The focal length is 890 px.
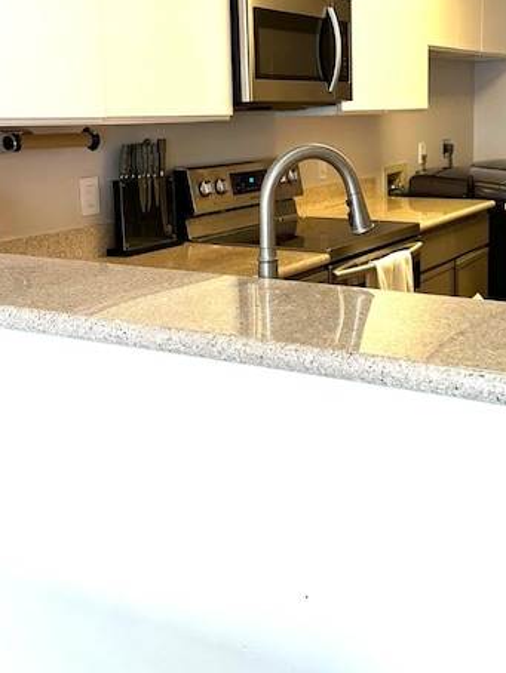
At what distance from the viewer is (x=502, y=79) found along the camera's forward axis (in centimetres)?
497

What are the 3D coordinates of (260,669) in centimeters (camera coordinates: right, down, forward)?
(1, 44, 124)

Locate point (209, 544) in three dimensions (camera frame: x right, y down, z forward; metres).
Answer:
(-0.06, 0.28, 1.24)

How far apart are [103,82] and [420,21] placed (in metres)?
1.92

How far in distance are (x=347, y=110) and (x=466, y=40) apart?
1292 mm

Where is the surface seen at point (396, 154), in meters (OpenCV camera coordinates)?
(0.72, -0.91, 4.34)

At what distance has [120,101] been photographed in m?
2.20

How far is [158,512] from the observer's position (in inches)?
50.5

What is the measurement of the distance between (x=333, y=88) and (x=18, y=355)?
1.93m

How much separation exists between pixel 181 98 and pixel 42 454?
1.30 m

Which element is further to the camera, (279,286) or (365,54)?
(365,54)

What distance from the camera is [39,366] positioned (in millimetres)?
1355

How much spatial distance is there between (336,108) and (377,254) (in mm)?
567

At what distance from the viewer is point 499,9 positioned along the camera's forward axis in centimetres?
442

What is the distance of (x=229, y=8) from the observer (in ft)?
8.26

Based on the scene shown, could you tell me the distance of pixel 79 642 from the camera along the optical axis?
1.45 meters

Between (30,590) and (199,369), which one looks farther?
(30,590)

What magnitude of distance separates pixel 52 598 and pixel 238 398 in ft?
1.76

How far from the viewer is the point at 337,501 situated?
1.11 meters

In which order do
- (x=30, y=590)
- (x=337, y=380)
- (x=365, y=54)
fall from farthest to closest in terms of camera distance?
(x=365, y=54) > (x=30, y=590) > (x=337, y=380)

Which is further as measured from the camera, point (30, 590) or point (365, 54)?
point (365, 54)

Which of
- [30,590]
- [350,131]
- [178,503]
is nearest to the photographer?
[178,503]

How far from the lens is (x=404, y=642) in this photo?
1101 millimetres
